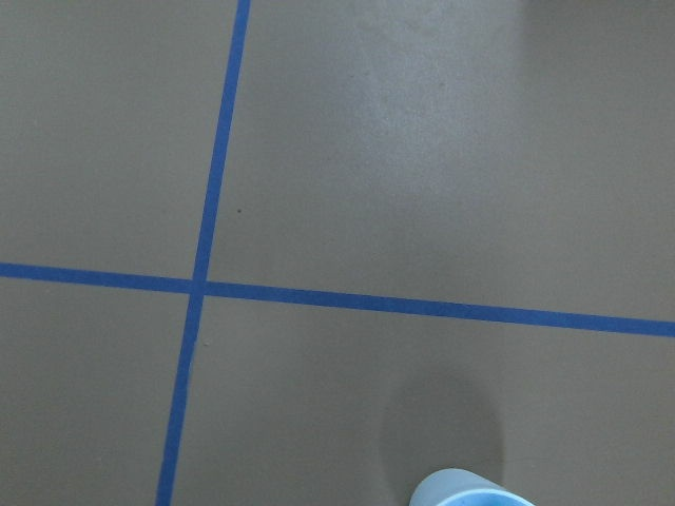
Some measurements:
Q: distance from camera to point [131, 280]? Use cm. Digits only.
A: 33.7
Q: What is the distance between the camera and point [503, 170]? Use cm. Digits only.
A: 34.3
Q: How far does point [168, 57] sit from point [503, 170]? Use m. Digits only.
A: 0.261
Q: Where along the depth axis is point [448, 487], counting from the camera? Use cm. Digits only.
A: 25.1
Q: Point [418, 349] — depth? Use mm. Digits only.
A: 323
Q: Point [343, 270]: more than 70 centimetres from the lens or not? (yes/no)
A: No
